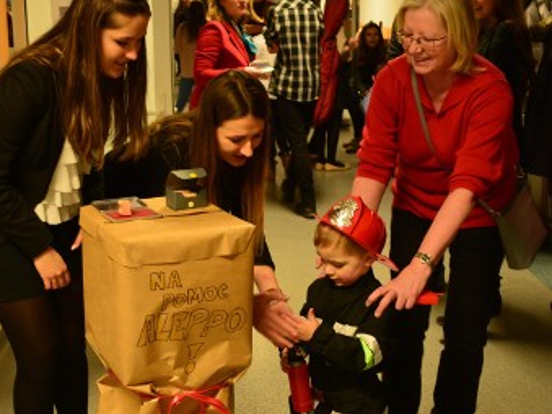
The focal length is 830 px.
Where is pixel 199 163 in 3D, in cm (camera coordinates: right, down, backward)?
(-16, -9, -171)

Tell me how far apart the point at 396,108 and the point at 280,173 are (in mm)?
4331

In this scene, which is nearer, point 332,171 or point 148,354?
point 148,354

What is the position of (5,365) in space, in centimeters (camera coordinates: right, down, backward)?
(-96, 56, -292)

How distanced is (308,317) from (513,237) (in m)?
0.67

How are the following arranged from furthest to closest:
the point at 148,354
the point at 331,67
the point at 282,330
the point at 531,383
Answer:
the point at 331,67
the point at 531,383
the point at 282,330
the point at 148,354

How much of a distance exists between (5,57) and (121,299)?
227 cm

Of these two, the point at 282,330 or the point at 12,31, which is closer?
the point at 282,330

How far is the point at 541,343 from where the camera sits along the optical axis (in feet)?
10.6

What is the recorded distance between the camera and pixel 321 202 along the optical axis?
540cm

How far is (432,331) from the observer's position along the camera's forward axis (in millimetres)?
3323

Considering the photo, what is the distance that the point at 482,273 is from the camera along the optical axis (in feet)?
6.92

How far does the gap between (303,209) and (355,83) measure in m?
1.78

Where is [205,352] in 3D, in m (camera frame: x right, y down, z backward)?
(-0.11, 0.22, -1.28)

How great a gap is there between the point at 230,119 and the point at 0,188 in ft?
1.56

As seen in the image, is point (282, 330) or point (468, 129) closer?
point (282, 330)

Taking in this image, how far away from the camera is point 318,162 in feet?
21.3

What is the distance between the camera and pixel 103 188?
1881 mm

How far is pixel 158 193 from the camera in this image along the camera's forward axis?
6.07ft

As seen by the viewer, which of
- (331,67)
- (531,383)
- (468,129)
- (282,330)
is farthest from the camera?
(331,67)

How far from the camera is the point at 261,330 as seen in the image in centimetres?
160

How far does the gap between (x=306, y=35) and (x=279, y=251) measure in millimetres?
1331

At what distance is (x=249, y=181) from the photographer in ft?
5.76
